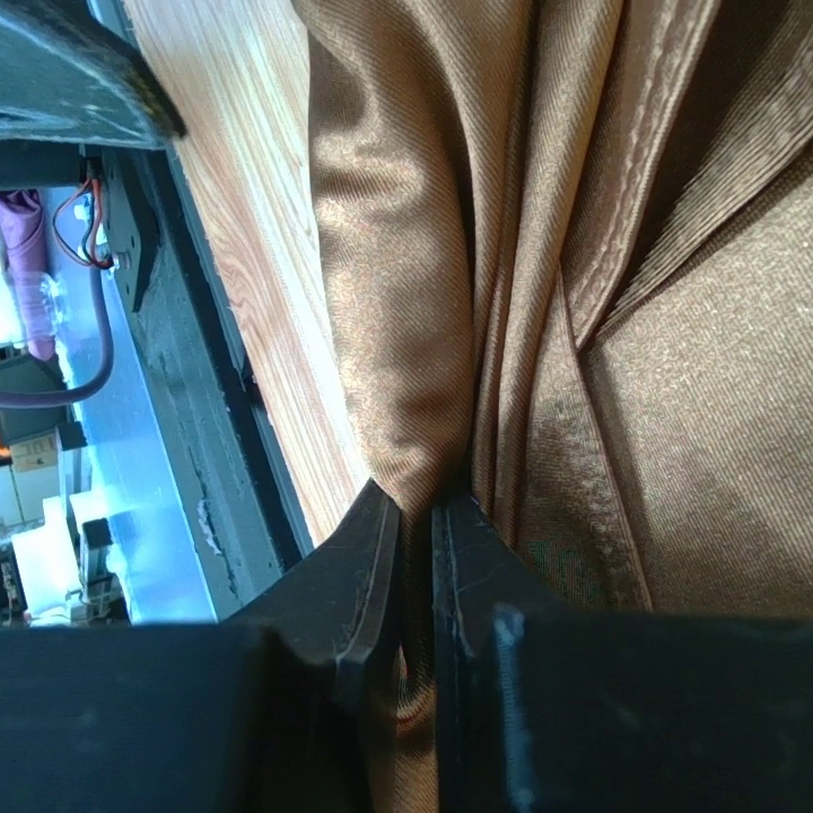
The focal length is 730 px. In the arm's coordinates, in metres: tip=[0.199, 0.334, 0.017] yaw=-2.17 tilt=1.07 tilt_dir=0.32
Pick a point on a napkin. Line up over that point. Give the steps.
Napkin: pixel (806, 425)
Going straight down, the gripper lands at: (457, 475)
Gap right in the image ≈ 0.072 m
Gap up in the image ≈ 0.033 m
Image right, in the arm's axes = (cos(yaw), sin(yaw)) = (cos(-2.17), sin(-2.17)) = (-0.564, -0.826)
Image up, in the arm's axes = (-sin(yaw), cos(yaw)) = (0.826, -0.564)
Move = gap right × image right + gap up × image up = 0.072 × (-0.564, -0.826) + 0.033 × (0.826, -0.564) = (-0.013, -0.078) m
Target = tip + move = (0.199, 0.334) + (-0.013, -0.078) = (0.186, 0.256) m
Length of the move = √((-0.013)² + (-0.078)²) = 0.079 m
Lined up already (within 0.02 m)? 0.079 ≥ 0.02, so no
